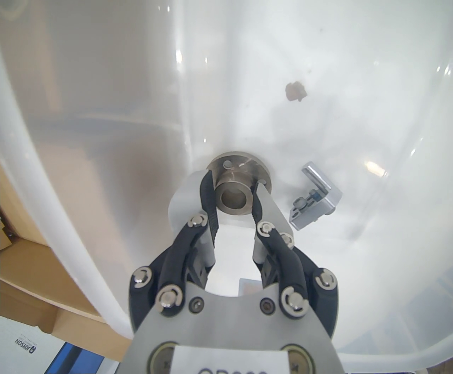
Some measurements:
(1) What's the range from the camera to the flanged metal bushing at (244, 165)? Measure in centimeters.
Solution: 12.5
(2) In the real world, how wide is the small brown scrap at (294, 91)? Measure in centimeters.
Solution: 1.2
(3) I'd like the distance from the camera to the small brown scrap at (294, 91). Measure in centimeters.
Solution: 10.5
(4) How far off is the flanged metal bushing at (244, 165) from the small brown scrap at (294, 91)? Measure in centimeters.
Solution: 5.7
